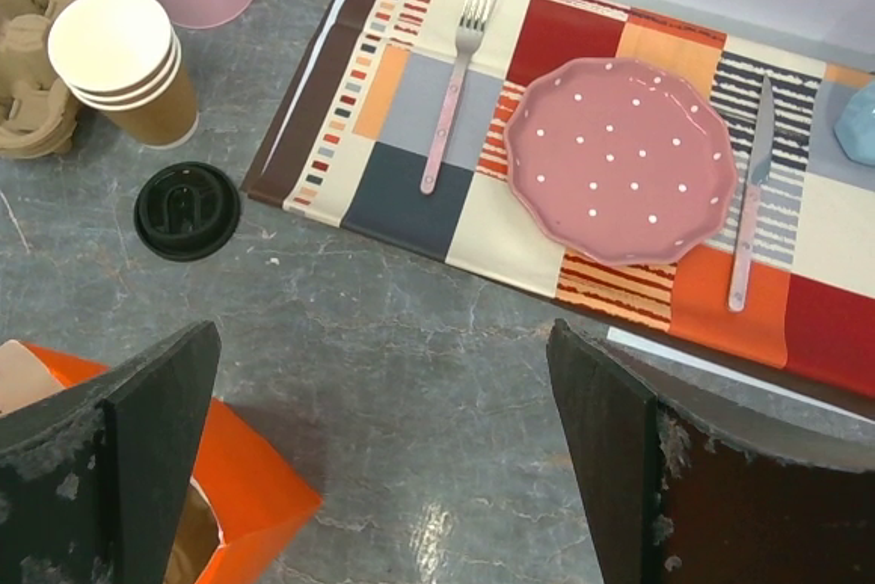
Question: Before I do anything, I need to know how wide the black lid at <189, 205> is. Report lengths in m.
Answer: ~0.087 metres

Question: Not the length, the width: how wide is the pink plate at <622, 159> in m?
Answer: ~0.190 metres

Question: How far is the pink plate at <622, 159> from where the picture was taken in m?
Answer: ~0.511 metres

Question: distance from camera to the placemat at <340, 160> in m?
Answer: ~0.522 metres

